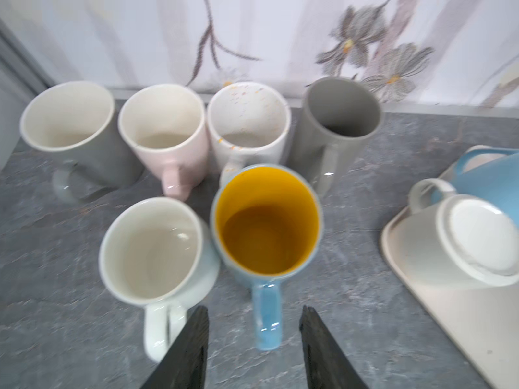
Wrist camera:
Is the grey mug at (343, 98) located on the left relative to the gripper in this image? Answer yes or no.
no
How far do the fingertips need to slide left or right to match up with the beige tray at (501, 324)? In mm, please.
right: 279 mm
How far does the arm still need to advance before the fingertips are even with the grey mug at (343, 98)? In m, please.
0.195 m
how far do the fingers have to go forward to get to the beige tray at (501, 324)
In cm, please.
9.3 cm
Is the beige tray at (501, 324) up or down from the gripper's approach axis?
down
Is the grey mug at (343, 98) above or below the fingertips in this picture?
above
